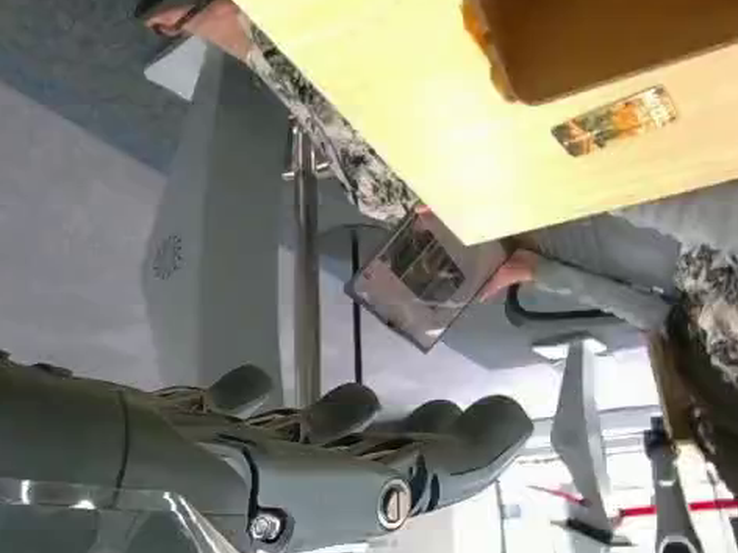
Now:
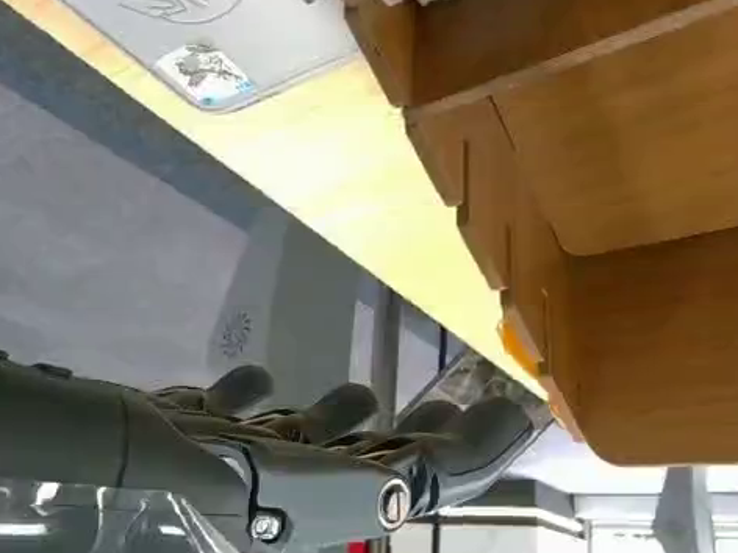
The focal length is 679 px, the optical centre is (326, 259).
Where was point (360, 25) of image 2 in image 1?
out of view
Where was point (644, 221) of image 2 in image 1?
out of view
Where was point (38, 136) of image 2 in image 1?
out of view
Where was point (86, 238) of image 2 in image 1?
out of view
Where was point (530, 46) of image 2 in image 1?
out of view
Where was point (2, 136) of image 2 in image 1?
out of view
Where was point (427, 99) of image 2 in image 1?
out of view
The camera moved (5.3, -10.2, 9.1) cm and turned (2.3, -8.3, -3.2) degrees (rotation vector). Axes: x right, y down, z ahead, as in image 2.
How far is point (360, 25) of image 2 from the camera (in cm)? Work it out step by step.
In image 1: out of view, so can't triangulate
Estimated depth ≈ 12.5 cm
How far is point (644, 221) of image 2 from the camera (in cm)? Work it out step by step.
In image 1: out of view, so can't triangulate
Estimated depth ≈ 18.5 cm
